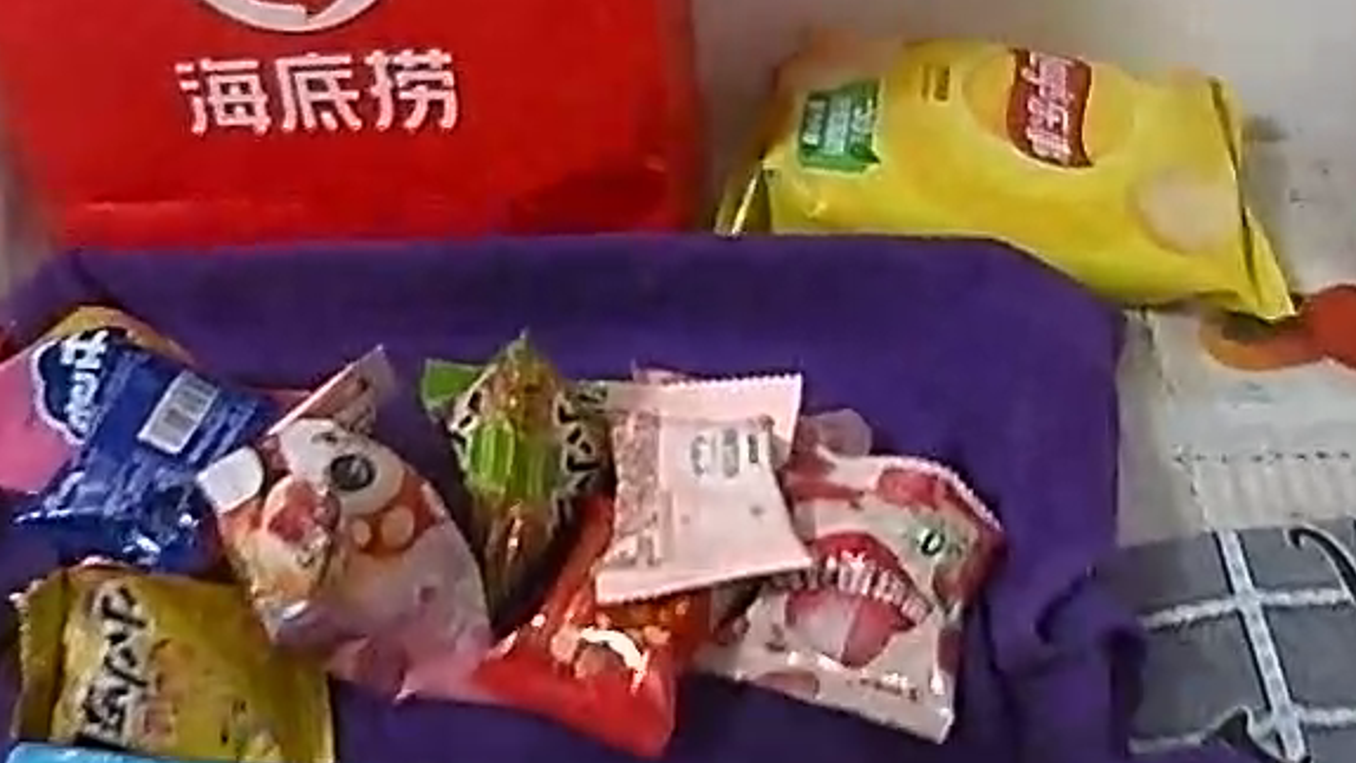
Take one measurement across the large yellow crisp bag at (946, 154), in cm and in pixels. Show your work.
Actual size ≈ 16.7 cm
Endpoints: (763, 126), (1246, 202)
Size in pixels = sqrt((1246 - 763)^2 + (202 - 126)^2) = 489 px
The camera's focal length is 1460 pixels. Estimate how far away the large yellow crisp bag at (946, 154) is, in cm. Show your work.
Depth = focal length * actual size / size in pixels = 1460 * 16.7 / 489 = 49.9 cm
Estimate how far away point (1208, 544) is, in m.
0.40
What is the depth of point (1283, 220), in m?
0.53
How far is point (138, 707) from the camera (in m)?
0.32
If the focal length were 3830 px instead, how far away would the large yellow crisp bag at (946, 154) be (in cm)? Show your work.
Depth = focal length * actual size / size in pixels = 3830 * 16.7 / 489 = 130.8 cm
